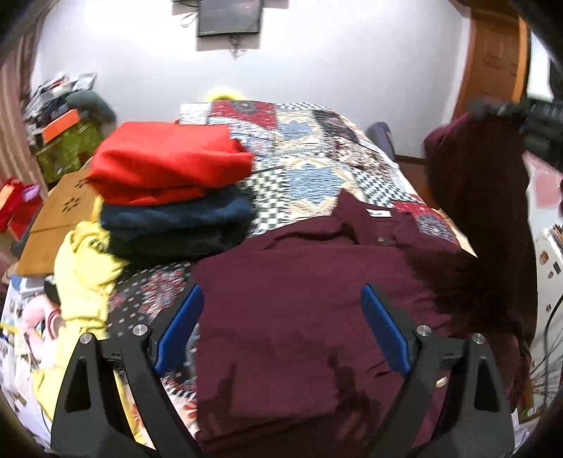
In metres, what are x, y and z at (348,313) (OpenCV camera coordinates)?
(0.072, 0.094, 0.214)

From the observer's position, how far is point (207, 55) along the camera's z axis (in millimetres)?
1012

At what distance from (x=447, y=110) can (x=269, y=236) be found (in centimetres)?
238.2

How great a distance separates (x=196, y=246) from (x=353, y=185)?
13.60 inches

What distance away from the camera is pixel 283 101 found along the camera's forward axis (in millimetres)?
1354

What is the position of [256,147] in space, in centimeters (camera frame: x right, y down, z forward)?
(-7.8, -23.8, 61.9)

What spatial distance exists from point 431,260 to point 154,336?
1.265ft

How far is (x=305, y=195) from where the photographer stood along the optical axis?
42.1cm

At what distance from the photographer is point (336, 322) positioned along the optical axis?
20.4 cm

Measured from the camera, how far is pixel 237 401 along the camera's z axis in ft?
0.445

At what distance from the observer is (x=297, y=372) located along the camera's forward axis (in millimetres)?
160

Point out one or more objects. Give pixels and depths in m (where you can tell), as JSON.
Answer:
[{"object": "maroon shirt", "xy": [310, 282], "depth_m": 0.259}, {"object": "red garment", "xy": [169, 162], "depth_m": 0.224}, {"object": "crumpled yellow garment", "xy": [84, 275]}, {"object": "patterned bedspread", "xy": [310, 166], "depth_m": 0.484}]

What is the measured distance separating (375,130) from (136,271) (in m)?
1.740

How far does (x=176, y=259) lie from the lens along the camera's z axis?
31.3 cm

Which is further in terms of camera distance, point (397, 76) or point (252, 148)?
point (397, 76)

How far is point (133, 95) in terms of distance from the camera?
3.423ft

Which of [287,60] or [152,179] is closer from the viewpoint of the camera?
[152,179]
